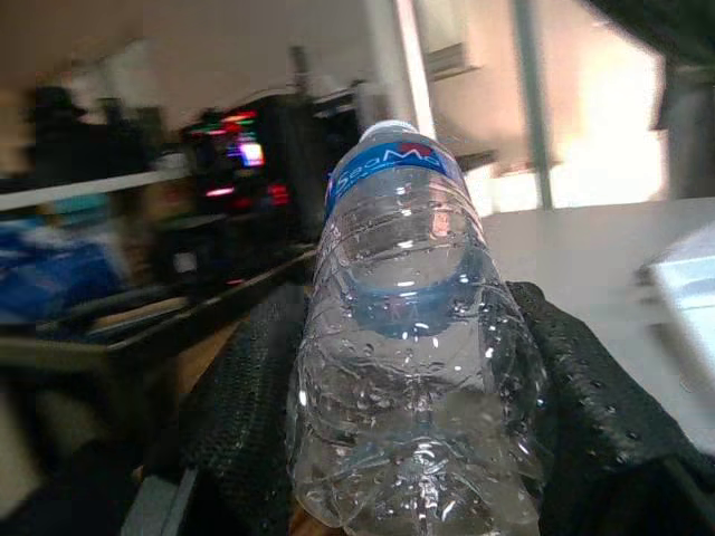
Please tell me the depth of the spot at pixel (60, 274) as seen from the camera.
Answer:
That's 97.9 cm.
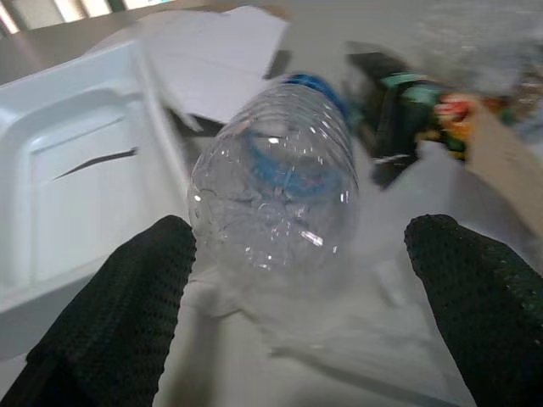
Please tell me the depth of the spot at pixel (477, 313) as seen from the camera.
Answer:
That's 6.8 cm.
